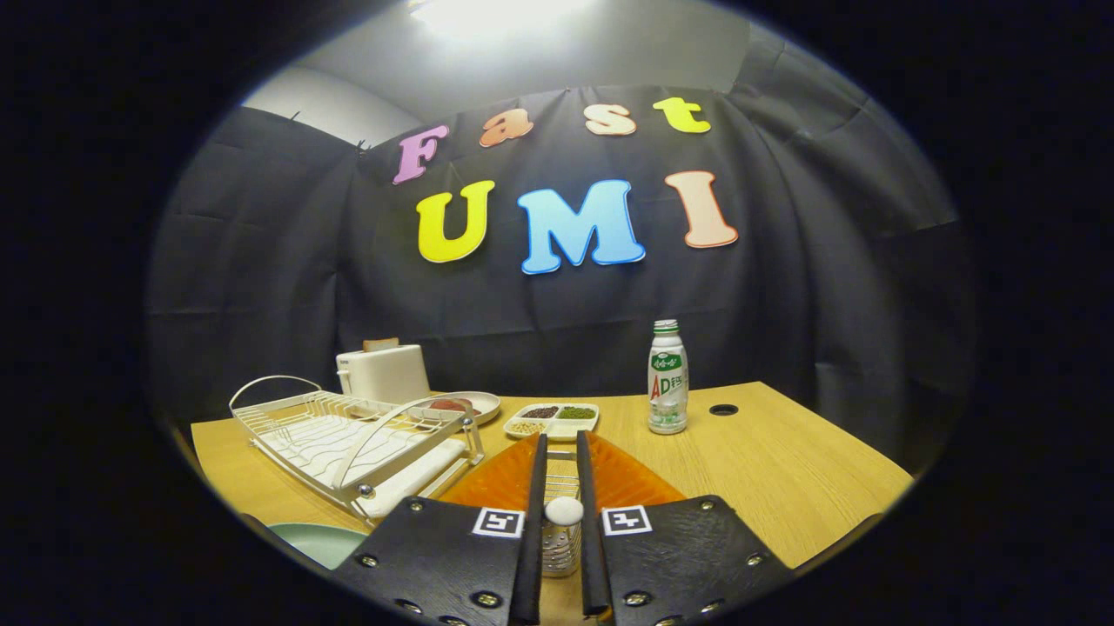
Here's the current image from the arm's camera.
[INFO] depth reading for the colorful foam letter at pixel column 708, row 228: 665 millimetres.
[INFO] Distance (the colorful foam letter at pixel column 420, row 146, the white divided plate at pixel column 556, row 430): 1239 millimetres.
